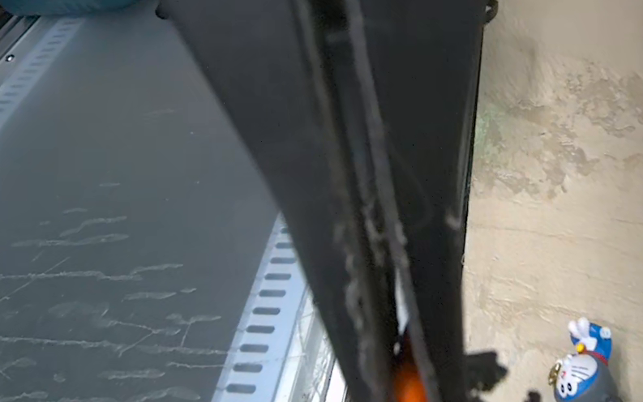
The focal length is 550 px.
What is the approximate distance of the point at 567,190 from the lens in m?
0.33

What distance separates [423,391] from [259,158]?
3.9cm

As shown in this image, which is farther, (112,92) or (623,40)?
(112,92)

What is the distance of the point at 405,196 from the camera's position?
6.4cm

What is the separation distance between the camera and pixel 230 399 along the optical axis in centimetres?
33.8

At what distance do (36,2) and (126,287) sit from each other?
432mm

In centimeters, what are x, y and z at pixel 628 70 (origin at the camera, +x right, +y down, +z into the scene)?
(22.7, -8.9, 36.2)

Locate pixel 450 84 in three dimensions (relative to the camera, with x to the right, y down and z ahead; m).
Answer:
(0.014, -0.012, 0.058)

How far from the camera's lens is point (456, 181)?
0.206 ft

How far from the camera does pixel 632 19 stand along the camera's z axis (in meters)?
0.39

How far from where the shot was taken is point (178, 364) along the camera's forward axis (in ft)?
1.19

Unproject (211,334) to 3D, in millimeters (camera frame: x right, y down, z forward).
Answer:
(-62, 74, 369)

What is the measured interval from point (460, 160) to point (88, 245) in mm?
433

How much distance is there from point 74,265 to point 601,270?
0.36m

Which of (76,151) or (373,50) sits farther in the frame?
(76,151)

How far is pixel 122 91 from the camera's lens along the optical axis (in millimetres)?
566

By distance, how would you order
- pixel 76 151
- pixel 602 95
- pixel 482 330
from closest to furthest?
1. pixel 482 330
2. pixel 602 95
3. pixel 76 151

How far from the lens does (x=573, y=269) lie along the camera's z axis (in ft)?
0.98

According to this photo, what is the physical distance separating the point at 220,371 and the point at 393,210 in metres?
0.31

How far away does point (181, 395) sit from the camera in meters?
0.35

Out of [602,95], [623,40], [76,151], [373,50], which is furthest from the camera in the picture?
[76,151]

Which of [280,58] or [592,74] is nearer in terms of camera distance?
[280,58]

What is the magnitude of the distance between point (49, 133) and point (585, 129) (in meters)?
0.48
